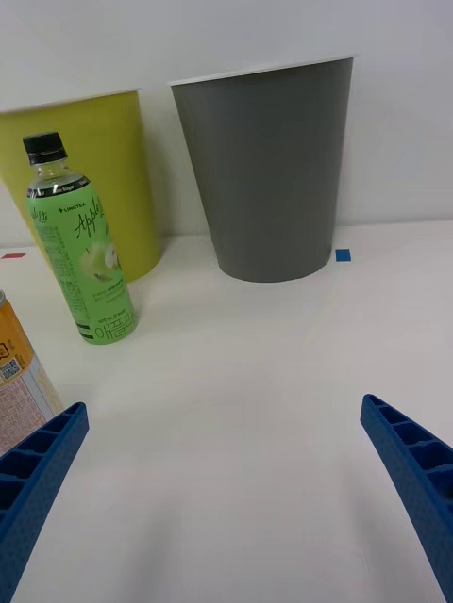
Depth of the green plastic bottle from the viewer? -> ~33 centimetres
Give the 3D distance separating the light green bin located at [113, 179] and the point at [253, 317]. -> ~23 centimetres
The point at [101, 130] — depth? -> ~40 centimetres
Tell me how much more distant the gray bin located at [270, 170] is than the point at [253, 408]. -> ~8 centimetres
